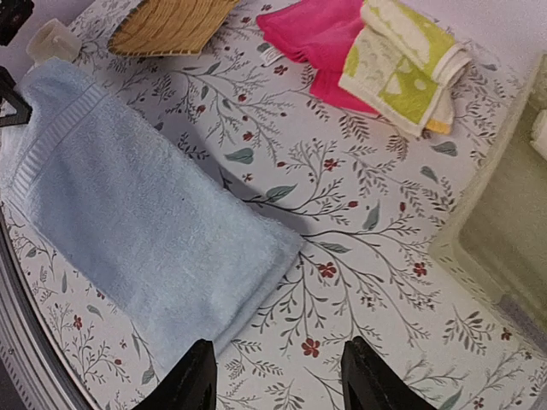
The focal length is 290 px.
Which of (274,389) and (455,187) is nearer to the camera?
(274,389)

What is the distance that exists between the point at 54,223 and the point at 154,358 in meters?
0.18

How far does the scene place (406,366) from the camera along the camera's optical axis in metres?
0.23

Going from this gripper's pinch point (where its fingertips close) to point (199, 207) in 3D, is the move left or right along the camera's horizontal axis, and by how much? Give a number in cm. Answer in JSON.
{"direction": "left", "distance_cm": 7.6}

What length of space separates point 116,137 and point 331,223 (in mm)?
235

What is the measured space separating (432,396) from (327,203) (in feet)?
0.74

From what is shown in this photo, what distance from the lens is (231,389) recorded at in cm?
24.7

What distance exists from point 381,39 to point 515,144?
200 mm

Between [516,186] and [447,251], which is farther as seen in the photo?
[516,186]

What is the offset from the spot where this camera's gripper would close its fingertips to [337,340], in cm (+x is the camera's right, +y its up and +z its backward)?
(5.6, -7.4, -15.2)

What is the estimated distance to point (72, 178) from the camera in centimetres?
24.5

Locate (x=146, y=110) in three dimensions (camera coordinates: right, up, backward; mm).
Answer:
(-175, 126, -358)

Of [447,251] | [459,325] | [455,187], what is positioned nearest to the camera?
[447,251]

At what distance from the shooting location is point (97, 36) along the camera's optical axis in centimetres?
45.2

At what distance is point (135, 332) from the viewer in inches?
10.94

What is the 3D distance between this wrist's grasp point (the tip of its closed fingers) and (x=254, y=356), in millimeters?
187

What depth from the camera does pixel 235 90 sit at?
0.34 meters

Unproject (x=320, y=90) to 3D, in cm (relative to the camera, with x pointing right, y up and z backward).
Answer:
(5.0, 12.6, -30.6)

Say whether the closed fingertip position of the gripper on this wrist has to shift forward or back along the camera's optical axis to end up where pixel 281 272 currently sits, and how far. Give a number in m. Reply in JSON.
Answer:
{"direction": "forward", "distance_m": 0.175}

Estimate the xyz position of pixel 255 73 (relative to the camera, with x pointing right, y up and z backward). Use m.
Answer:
(-0.025, 0.164, -0.342)

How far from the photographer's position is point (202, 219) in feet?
0.92

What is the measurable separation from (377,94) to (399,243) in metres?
0.15

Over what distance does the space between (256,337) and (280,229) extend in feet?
0.35

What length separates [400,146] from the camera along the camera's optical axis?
28.5 centimetres

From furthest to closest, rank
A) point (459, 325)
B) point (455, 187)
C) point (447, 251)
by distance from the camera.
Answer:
point (455, 187) > point (459, 325) > point (447, 251)

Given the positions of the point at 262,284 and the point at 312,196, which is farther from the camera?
the point at 312,196

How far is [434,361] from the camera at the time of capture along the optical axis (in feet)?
0.73
